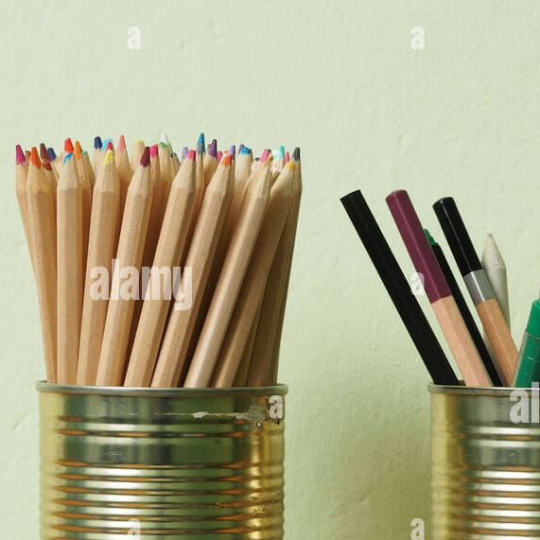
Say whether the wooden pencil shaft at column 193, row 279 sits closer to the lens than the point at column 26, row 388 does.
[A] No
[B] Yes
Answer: [B] Yes
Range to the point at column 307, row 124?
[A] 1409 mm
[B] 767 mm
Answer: [B] 767 mm
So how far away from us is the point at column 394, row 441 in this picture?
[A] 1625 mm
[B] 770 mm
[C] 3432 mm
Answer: [B] 770 mm
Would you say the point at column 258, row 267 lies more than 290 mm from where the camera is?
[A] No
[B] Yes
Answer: [B] Yes
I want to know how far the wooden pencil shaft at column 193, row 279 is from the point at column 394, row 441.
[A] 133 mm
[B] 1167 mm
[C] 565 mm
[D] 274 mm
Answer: [A] 133 mm
